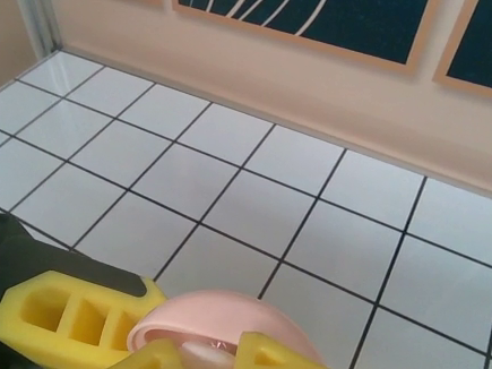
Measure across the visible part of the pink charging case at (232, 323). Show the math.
Actual size: about 3.6 cm
Opposite edges: (143, 318), (300, 328)
Size in the image = sqrt((300 - 143)^2 + (328 - 318)^2) = 157 px
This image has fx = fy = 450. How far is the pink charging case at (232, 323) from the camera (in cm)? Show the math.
Distance = focal length * actual size / size in the image = 450 * 3.6 / 157 = 10.3 cm
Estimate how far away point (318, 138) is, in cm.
58.9
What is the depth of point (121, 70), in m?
0.713
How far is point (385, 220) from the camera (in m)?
0.493
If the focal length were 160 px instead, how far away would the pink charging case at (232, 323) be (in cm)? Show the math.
Distance = focal length * actual size / size in the image = 160 * 3.6 / 157 = 3.7 cm
